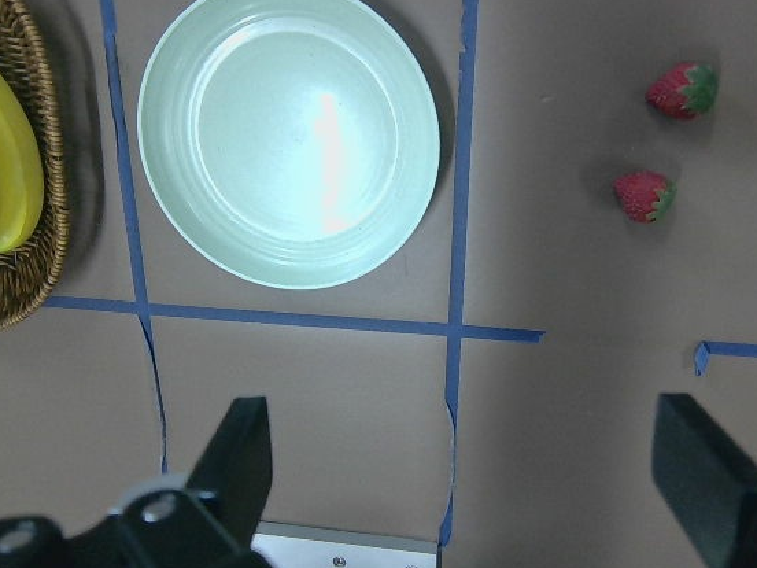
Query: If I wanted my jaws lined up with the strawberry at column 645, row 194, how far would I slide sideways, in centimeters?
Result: 12.1 to the right
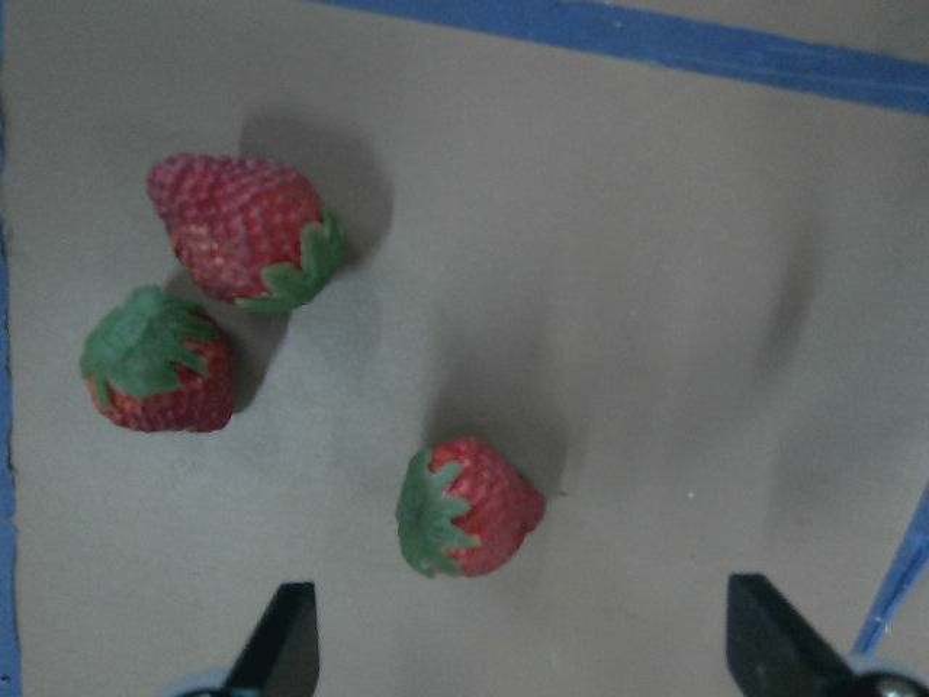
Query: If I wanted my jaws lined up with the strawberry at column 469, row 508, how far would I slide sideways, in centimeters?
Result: 1.1 to the left
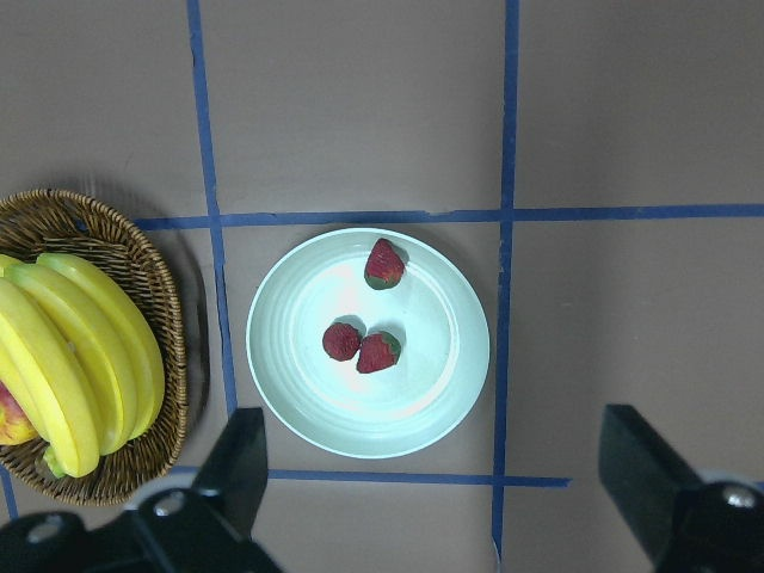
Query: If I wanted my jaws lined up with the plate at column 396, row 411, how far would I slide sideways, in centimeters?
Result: 1.3 to the left
